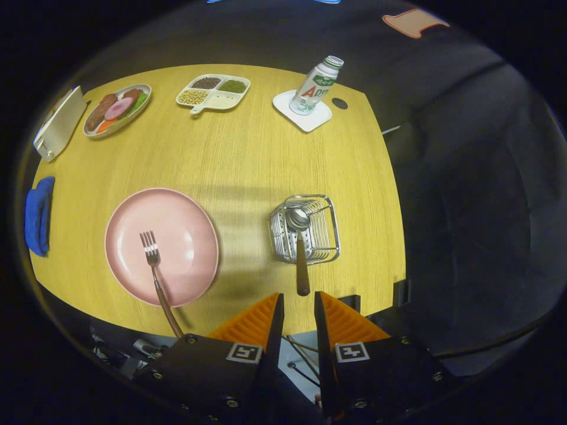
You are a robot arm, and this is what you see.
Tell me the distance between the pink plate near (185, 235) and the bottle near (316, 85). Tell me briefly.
Somewhere around 41.6 centimetres.

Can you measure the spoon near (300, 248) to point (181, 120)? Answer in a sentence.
My estimate is 38.9 centimetres.

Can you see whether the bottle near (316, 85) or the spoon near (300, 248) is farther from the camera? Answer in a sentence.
The bottle, it's more distant.

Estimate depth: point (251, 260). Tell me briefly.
31.6 centimetres, roughly.

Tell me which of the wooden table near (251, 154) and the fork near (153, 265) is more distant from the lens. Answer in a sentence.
It's the wooden table.

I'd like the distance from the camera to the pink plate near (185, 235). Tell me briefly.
28.1 centimetres or so.

